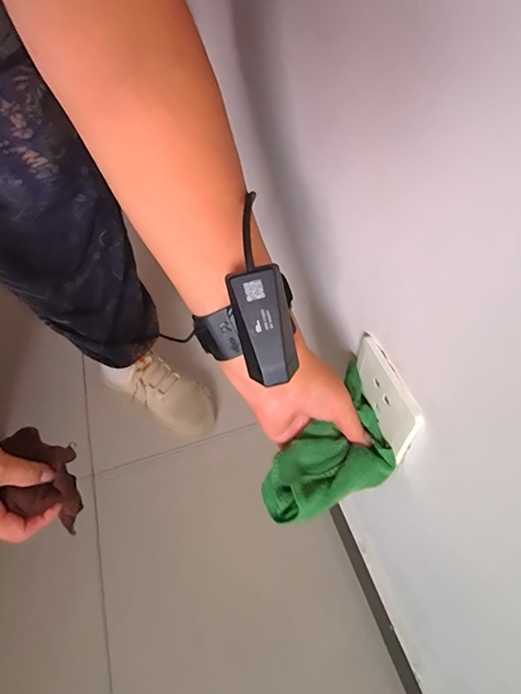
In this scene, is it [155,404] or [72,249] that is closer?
[72,249]

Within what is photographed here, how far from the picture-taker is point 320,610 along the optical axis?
0.738 meters

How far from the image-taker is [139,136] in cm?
24.0

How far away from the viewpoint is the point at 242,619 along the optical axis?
27.79 inches

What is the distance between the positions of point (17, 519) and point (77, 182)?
336 millimetres

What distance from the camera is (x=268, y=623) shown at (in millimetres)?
711

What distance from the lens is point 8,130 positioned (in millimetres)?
389

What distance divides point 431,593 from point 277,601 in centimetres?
36.0

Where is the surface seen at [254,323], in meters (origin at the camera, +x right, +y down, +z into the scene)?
(-0.004, -0.014, 0.250)

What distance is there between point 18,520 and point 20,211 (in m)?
0.306

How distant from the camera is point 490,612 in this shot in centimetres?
44.1

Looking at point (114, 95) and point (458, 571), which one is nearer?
point (114, 95)

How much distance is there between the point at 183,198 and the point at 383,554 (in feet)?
1.506

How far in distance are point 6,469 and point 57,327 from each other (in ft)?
1.099

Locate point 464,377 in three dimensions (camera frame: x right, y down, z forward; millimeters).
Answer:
(218, 33, 456)

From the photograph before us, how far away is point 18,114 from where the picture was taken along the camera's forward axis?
1.275ft

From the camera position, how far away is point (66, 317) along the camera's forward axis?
591 mm

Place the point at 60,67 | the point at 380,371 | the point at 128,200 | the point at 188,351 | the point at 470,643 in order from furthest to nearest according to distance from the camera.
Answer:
1. the point at 188,351
2. the point at 470,643
3. the point at 380,371
4. the point at 128,200
5. the point at 60,67

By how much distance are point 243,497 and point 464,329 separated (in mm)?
570

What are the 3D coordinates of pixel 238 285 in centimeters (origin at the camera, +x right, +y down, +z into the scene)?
(-1.3, -3.6, 24.9)

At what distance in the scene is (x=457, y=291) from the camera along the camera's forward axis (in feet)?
1.365

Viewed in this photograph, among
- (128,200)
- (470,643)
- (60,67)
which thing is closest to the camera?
(60,67)

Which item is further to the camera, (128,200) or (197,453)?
(197,453)
